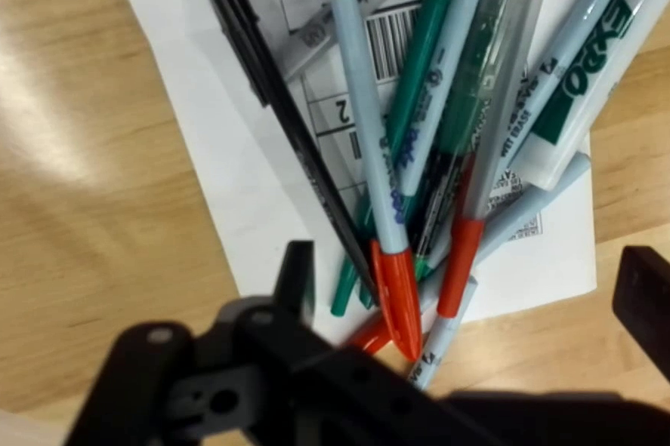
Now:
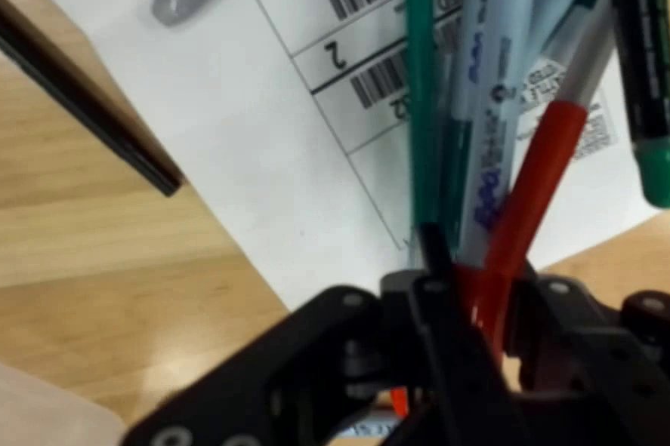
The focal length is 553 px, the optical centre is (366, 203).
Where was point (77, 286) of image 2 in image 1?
hidden
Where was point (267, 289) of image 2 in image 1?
hidden
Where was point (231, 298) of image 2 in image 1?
hidden
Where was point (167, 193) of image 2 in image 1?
hidden
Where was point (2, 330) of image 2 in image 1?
hidden
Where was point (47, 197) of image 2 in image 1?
hidden
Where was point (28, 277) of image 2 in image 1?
hidden
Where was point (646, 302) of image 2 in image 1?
on the gripper
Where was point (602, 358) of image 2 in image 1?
on the gripper
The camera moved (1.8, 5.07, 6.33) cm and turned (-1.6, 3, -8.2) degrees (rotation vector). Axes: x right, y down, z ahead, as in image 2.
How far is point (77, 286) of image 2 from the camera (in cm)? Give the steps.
Match in image 1: hidden, so can't triangulate
Estimated depth ≈ 18.7 cm
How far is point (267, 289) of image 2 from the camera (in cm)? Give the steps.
Match in image 1: hidden, so can't triangulate
Estimated depth ≈ 20.1 cm
